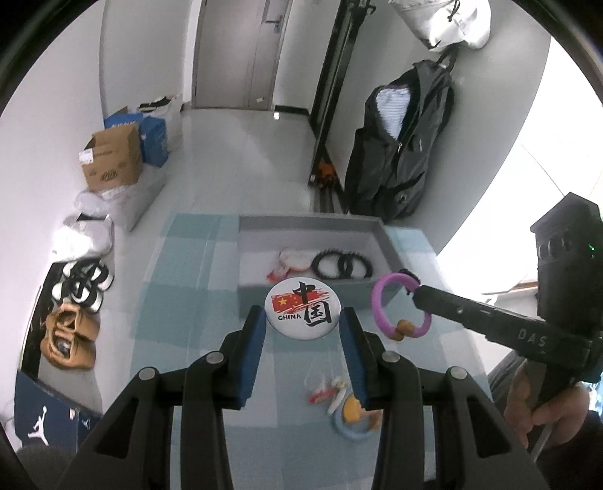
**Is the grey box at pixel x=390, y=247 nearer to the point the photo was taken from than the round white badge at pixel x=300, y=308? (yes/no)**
No

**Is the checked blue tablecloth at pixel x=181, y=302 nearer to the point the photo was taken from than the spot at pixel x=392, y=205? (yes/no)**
Yes

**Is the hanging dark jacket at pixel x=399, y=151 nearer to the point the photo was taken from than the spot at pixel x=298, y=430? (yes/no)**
No

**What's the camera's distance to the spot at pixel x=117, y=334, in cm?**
51.7

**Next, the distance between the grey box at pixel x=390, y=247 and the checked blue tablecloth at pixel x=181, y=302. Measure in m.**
0.252

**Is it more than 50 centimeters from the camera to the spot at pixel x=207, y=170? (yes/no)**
Yes

